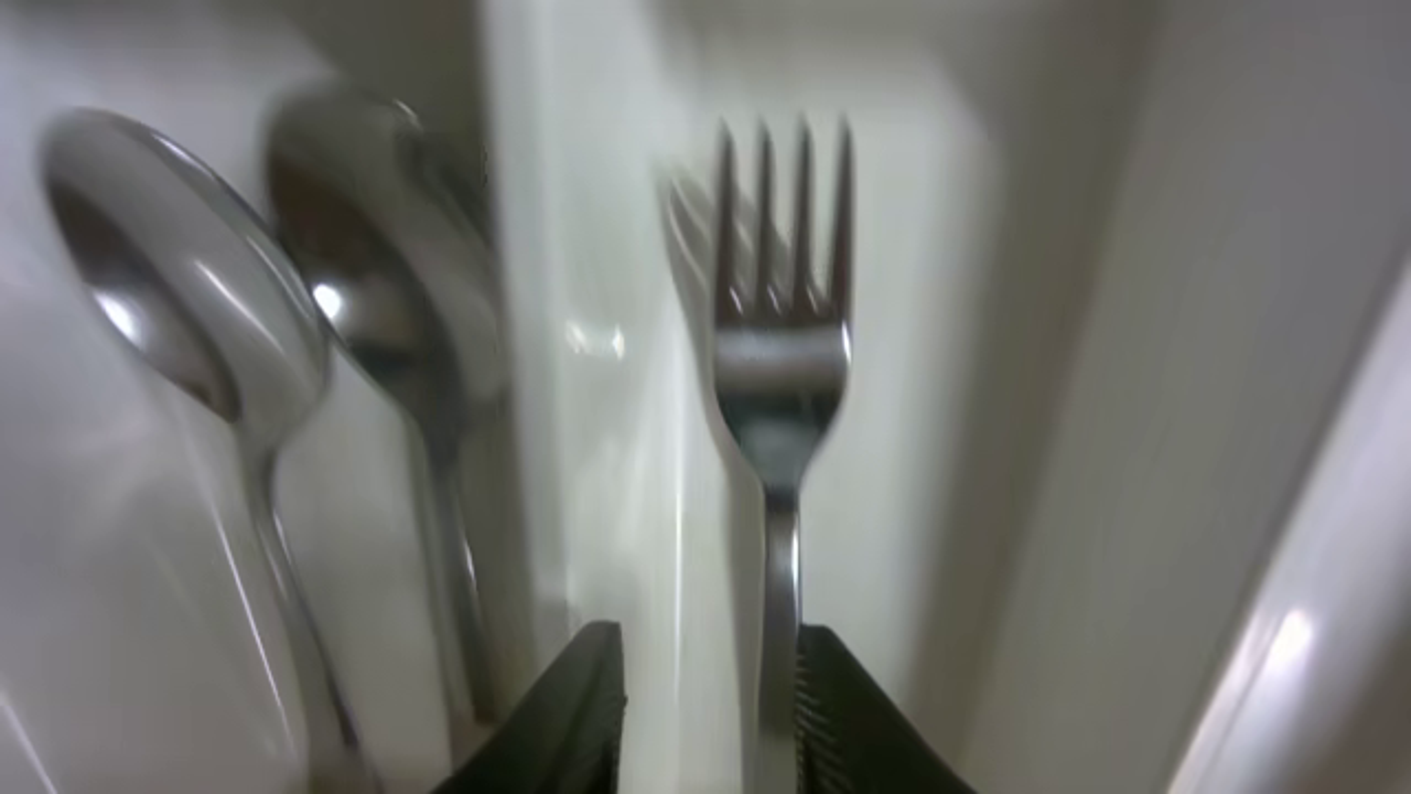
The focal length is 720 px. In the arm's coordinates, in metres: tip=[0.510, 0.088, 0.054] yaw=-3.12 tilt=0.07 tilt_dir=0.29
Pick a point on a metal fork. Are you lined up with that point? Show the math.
Metal fork: at (781, 323)
Where the gripper would land: (718, 438)
Error right in the picture: about 0.012 m
Error up in the picture: about 0.027 m
Picture right, in the arm's axes = (cos(yaw), sin(yaw)) = (cos(-3.12), sin(-3.12)) = (-1.000, -0.022)
Picture up, in the arm's axes = (-sin(yaw), cos(yaw)) = (0.022, -1.000)
Move = error right * picture right + error up * picture up = 0.012 * (-1.000, -0.022) + 0.027 * (0.022, -1.000) = (-0.011, -0.027) m
Target = tip + move = (0.510, 0.088) + (-0.011, -0.027) = (0.499, 0.061) m
Length of the move = sqrt((-0.011)^2 + (-0.027)^2) = 0.029 m
Lined up (within 0.02 m)? 0.029 >= 0.02, so no
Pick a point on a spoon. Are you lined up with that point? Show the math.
Spoon: at (188, 276)
Where the gripper would land: (718, 438)
Error right in the picture: about -0.090 m
Error up in the picture: about 0.039 m
Picture right, in the arm's axes = (cos(yaw), sin(yaw)) = (cos(-3.12), sin(-3.12)) = (-1.000, -0.022)
Picture up, in the arm's axes = (-sin(yaw), cos(yaw)) = (0.022, -1.000)
Move = error right * picture right + error up * picture up = -0.090 * (-1.000, -0.022) + 0.039 * (0.022, -1.000) = (0.091, -0.037) m
Target = tip + move = (0.510, 0.088) + (0.091, -0.037) = (0.601, 0.051) m
Length of the move = sqrt(0.091^2 + (-0.037)^2) = 0.098 m
Lined up (within 0.02 m)? 0.098 >= 0.02, so no
